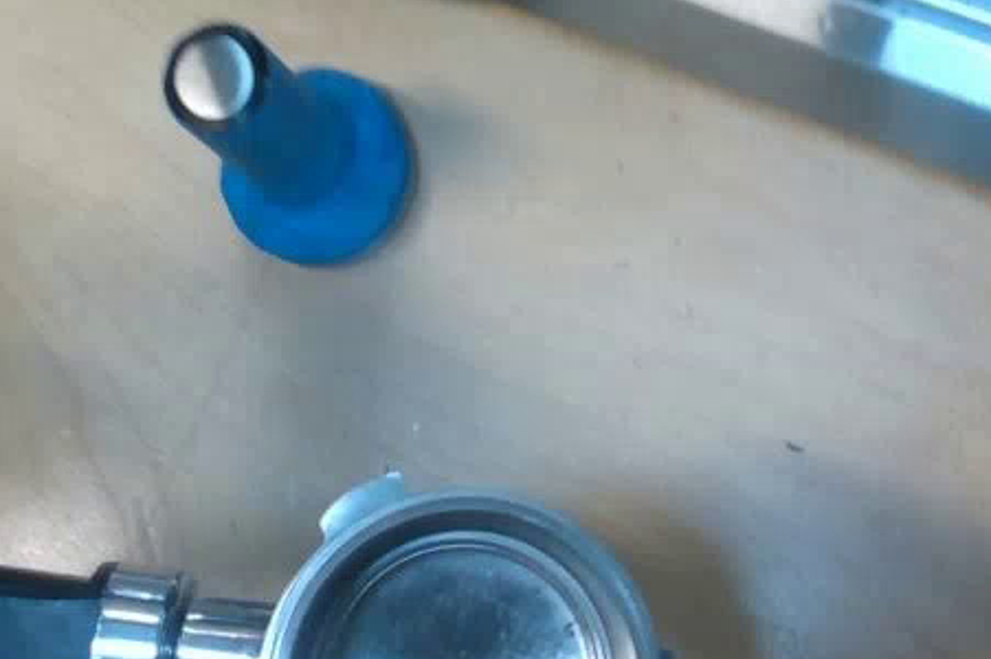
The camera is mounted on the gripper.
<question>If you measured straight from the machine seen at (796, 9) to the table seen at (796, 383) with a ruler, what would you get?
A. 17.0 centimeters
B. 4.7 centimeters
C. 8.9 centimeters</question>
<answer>C</answer>
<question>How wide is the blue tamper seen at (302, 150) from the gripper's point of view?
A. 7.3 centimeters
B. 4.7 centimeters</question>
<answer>B</answer>
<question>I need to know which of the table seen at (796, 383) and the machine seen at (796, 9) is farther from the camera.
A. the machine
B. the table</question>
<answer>B</answer>
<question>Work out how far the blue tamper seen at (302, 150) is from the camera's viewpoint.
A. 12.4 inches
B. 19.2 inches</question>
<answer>A</answer>
